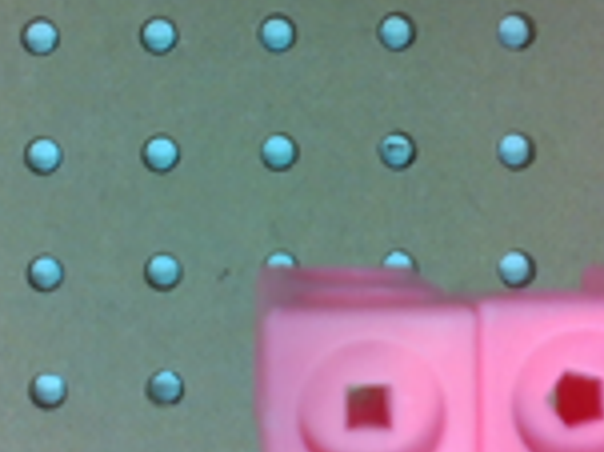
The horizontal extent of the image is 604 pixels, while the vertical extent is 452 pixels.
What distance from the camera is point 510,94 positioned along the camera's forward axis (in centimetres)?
26.3

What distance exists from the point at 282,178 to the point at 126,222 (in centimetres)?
3.5

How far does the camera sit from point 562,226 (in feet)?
0.870

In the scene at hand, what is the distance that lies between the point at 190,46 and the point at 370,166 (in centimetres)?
4.6

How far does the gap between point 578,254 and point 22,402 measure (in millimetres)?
123

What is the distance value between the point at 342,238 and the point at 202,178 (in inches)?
1.28

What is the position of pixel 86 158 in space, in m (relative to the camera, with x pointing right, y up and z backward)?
(-0.046, 0.015, -0.259)

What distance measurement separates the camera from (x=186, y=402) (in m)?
0.265

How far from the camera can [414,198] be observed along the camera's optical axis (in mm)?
263

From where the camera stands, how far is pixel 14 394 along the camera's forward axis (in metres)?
0.263

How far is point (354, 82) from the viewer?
261 millimetres

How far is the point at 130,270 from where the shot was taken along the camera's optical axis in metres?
0.262

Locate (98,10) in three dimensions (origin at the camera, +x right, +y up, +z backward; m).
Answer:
(-0.043, 0.046, -0.257)

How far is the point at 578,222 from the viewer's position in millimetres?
265

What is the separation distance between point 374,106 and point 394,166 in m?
0.014

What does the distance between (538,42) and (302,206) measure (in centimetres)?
6.1

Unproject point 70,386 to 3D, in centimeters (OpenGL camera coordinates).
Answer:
(-5.0, -3.5, -26.3)

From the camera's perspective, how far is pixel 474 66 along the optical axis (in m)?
0.262
